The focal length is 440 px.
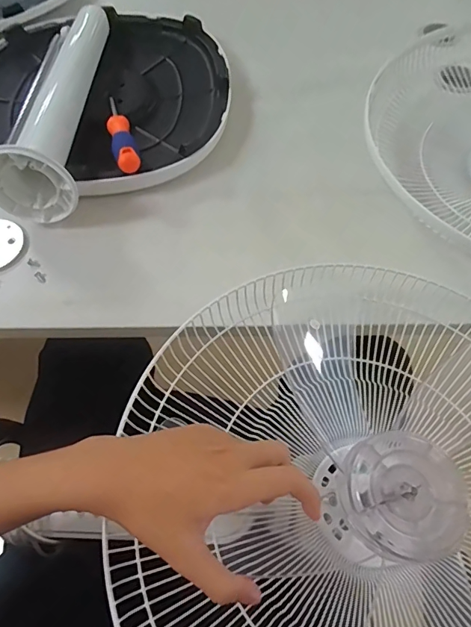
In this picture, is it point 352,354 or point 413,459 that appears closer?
point 413,459

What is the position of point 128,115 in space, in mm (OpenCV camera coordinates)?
(-161, -298, 663)

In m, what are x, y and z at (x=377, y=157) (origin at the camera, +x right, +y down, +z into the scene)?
(0.163, -0.179, 0.518)

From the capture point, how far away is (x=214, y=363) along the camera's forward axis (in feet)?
1.40

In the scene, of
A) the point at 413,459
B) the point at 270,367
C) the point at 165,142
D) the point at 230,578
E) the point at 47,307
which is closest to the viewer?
the point at 230,578

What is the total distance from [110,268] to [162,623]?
38.0cm

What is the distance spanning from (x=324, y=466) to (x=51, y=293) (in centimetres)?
36.1

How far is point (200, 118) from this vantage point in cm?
64.7

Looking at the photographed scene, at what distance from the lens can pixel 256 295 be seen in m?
0.44

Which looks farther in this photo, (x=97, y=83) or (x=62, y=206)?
(x=97, y=83)

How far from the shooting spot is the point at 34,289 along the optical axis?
20.29 inches

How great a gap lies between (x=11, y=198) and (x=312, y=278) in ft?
1.24

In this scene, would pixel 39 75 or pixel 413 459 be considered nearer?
pixel 413 459

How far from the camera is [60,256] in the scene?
54.9cm

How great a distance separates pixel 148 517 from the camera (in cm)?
27.1

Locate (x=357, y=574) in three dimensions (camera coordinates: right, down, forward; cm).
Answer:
(10.1, 21.6, 36.1)

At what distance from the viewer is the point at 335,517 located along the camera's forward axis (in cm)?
37.9

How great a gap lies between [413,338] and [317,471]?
0.595ft

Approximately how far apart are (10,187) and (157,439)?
382mm

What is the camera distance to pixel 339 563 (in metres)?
0.36

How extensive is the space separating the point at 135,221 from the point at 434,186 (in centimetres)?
39.3

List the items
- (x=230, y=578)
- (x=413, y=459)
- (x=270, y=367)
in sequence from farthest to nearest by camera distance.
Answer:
(x=270, y=367), (x=413, y=459), (x=230, y=578)

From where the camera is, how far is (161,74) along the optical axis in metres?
0.72
